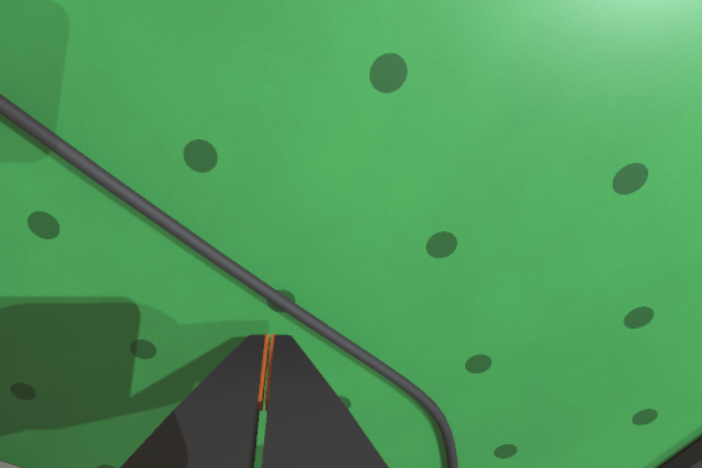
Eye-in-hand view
Which way, and how far, should the hand shift sideways to be centered on the spot at (86, 452)? Use a full sentence. Compared with the fingertips, the spot at (86, 452) sits off to the side by 75 millimeters to the left.
How much approach distance remains between the fingertips and the spot at (86, 452)? Use a full sentence. The approach-axis offset between the TCP and the spot at (86, 452) is 6 millimeters.
To aim straight at the spot at (86, 452), how far up or down in the gripper's frame should the gripper travel? Use a full sentence. Seen from the wrist camera, the spot at (86, 452) sits off the gripper axis vertically, at 66 millimeters down.
